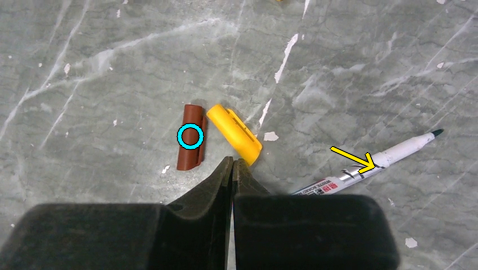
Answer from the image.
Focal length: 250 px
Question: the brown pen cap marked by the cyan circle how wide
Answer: 0.6 in.

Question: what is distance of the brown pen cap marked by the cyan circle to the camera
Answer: 5.9 in.

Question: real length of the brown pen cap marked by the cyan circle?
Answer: 1.6 in.

